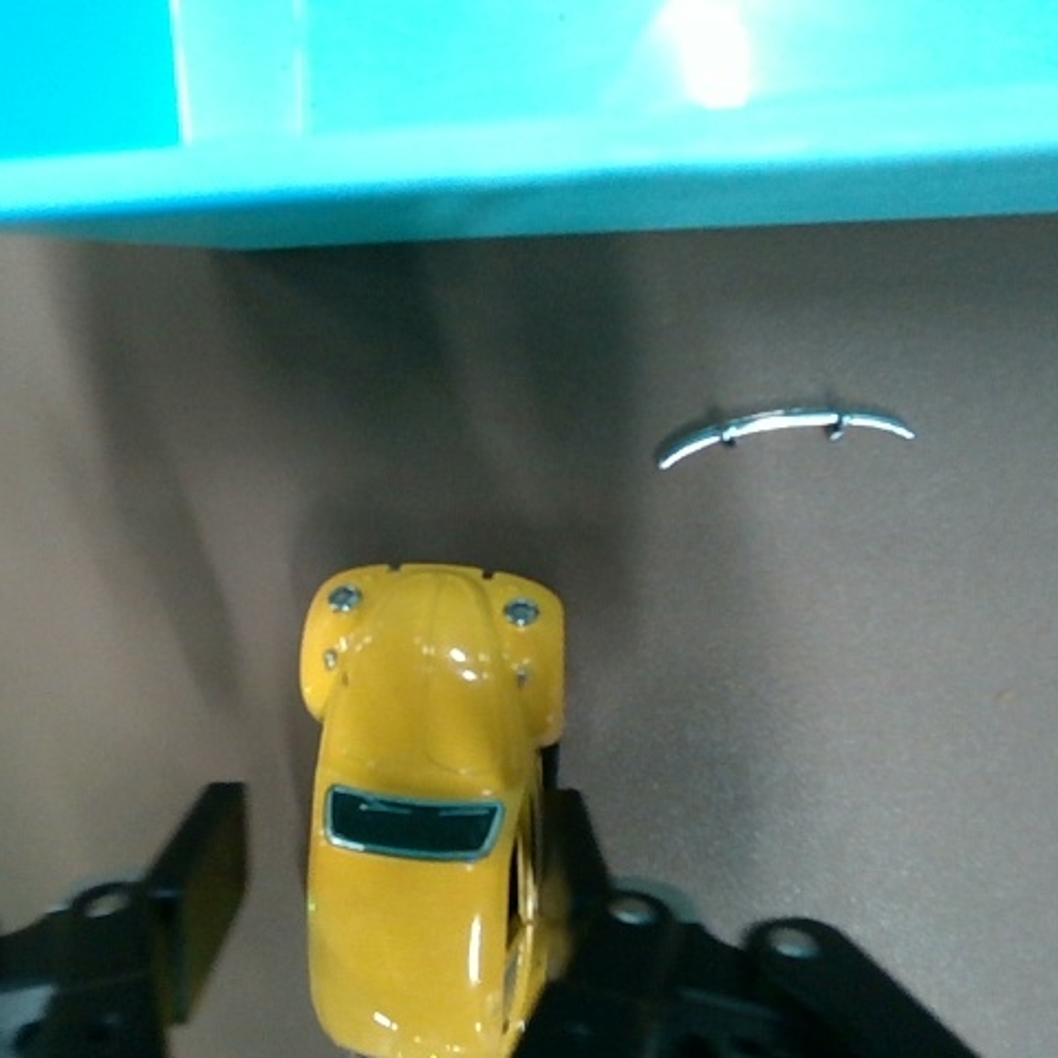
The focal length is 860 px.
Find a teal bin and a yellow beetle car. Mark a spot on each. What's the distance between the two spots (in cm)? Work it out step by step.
Teal bin: pixel (214, 122), depth ≈ 15.2 cm
Yellow beetle car: pixel (430, 662), depth ≈ 14.9 cm
Offset in the image plane ≈ 10.4 cm
Depth offset = 15.2 − 14.9 = 0.3 cm
Distance = √(offset in the image plane² + depth offset²) = √(10.4² + 0.3²) = 10.4 cm
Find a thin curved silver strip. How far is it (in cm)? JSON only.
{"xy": [832, 419], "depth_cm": 14.9}
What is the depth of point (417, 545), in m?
0.17
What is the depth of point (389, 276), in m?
0.16
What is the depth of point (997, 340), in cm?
14.2
